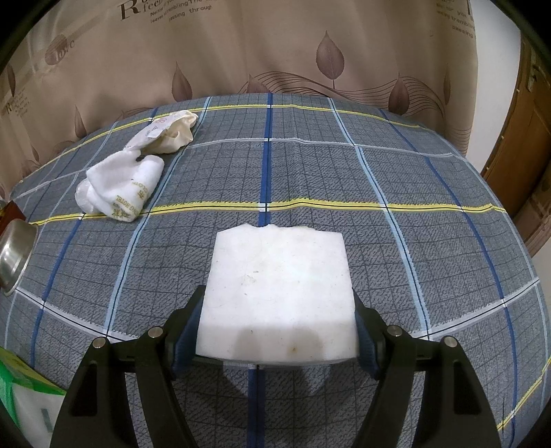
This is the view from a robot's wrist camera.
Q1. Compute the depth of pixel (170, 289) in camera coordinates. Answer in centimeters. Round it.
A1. 12

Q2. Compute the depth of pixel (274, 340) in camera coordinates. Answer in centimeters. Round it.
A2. 8

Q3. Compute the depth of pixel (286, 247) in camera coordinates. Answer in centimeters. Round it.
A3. 11

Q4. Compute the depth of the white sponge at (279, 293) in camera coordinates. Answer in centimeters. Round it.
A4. 9

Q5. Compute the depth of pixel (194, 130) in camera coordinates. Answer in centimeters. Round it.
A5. 25

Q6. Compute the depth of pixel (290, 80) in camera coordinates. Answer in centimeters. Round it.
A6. 30

